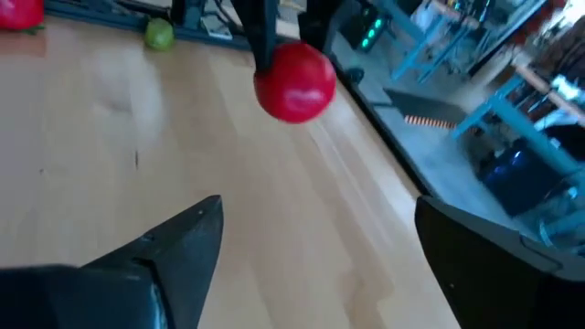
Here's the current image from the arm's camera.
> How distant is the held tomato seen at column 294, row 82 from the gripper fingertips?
Close to 13.8 cm.
